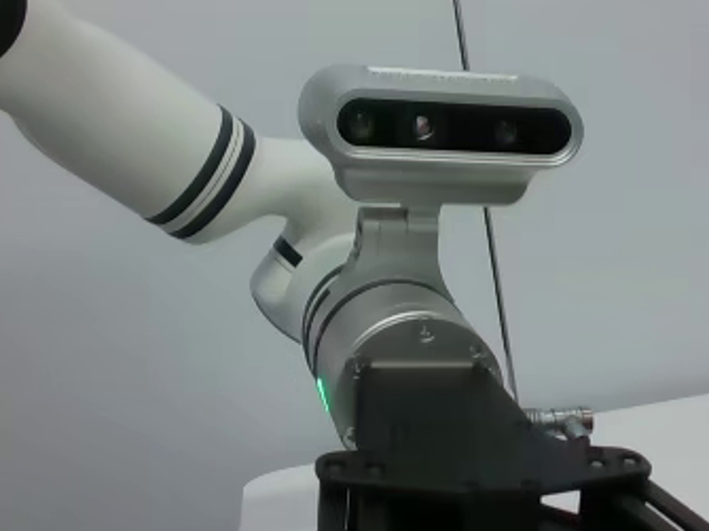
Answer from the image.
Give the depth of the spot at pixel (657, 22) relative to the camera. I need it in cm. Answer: 86.9
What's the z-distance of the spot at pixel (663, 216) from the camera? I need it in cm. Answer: 89.0
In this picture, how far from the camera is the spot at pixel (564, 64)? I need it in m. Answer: 0.871
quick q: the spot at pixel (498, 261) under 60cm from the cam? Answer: no
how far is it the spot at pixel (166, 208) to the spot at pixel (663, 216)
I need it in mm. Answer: 436
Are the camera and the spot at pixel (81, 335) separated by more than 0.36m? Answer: yes
